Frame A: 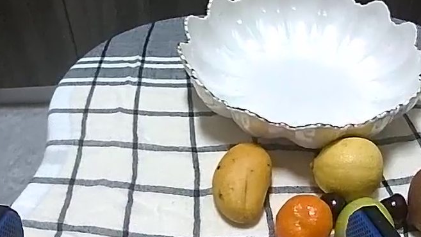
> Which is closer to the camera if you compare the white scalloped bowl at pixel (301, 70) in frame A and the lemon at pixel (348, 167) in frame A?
The lemon.
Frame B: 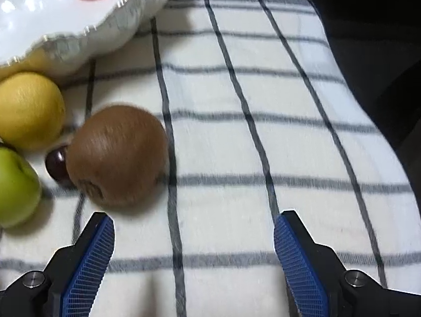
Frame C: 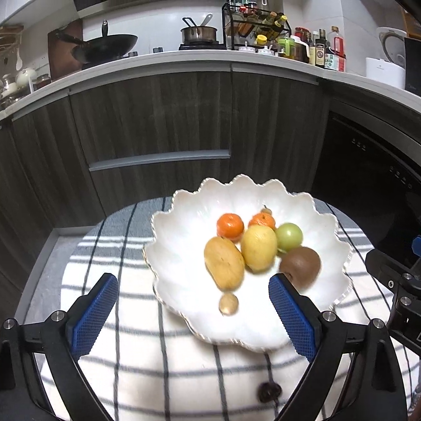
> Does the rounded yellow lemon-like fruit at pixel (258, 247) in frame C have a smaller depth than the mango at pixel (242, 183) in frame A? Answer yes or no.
Yes.
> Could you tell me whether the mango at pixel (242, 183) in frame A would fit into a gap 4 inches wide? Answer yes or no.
Yes.
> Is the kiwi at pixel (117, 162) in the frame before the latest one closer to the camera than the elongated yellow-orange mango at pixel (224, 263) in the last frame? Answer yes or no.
Yes.
